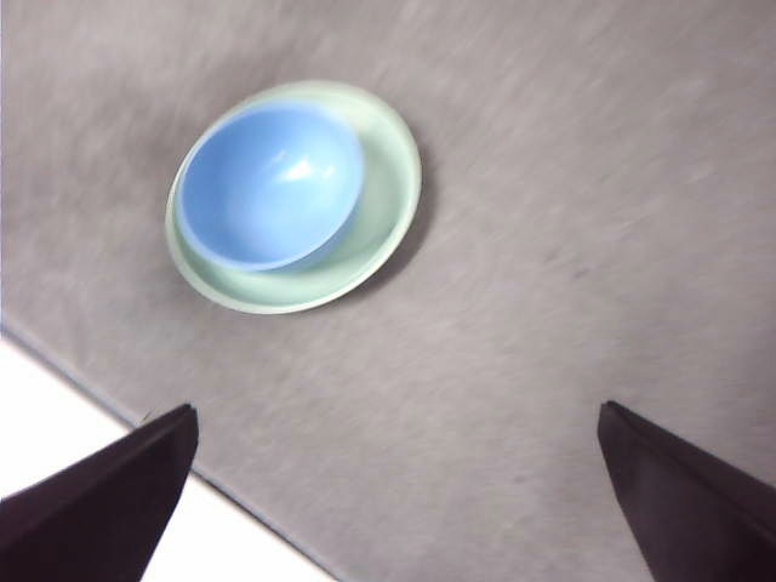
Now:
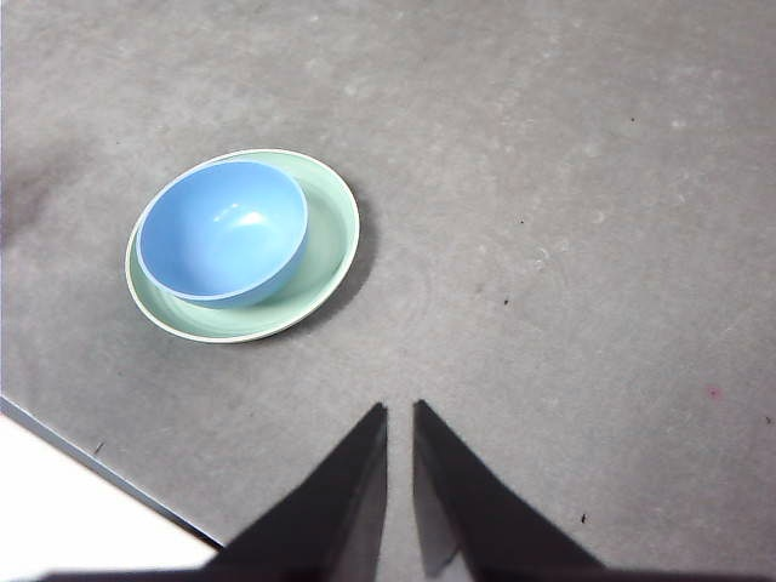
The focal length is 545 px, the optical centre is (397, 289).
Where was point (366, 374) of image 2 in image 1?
[421, 350]
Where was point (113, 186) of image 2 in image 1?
[151, 127]
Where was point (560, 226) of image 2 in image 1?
[650, 183]
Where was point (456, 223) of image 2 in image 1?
[526, 178]
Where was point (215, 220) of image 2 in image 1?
[259, 173]
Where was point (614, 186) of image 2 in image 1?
[718, 135]
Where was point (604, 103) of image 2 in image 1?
[712, 29]
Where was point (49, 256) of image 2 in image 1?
[89, 206]
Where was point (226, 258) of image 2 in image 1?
[271, 215]
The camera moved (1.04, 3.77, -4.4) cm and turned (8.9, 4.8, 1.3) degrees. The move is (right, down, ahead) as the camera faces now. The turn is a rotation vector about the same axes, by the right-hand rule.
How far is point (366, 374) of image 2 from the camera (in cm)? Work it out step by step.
In image 1: (421, 350)
Lens distortion: small
Without the rotation = (421, 350) rotated by (-8.9, -4.8, -1.3) degrees = (378, 438)
Shift in y = 438 - 374 = 64 px
Pixels from centre = 438 - 289 = 149 px
Depth = (focal length × move down - pixels from centre × move ahead) / shift = (545 × 3.77 - 149 × (-4.4)) / 64 = (2054.65 - (-655.6)) / 64 = 2710.25 / 64 = 42.3 cm
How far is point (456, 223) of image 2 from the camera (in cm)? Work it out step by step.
In image 1: (526, 178)
Lens distortion: small
Without the rotation = (526, 178) rotated by (-8.9, -4.8, -1.3) degrees = (475, 263)
Shift in y = 263 - 223 = 40 px
Pixels from centre = 263 - 289 = -26 px
Depth = (focal length × move down - pixels from centre × move ahead) / shift = (545 × 3.77 - (-26) × (-4.4)) / 40 = (2054.65 - 114.4) / 40 = 1940.25 / 40 = 48.5 cm
